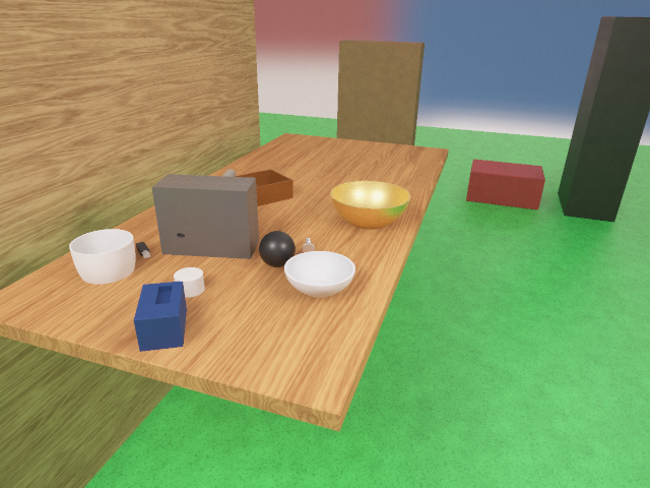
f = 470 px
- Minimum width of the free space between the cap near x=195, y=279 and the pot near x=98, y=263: 9.9 cm
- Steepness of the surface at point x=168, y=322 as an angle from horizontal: 89°
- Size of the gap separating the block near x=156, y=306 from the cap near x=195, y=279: 3.5 cm
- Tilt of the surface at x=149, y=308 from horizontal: 1°
